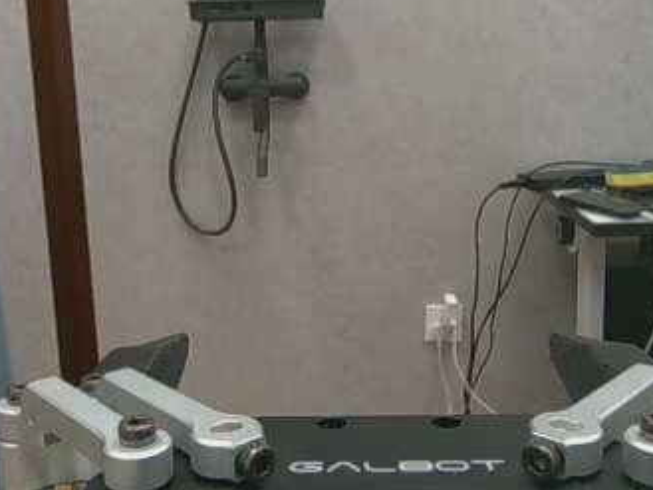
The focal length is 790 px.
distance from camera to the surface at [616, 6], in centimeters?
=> 162.9 cm
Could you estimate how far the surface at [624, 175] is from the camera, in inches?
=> 55.1 in
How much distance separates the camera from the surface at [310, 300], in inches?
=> 71.1 in
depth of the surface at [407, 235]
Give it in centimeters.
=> 176.3 cm
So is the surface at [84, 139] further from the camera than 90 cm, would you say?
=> Yes
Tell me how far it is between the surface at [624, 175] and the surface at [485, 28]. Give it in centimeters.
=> 46.4 cm
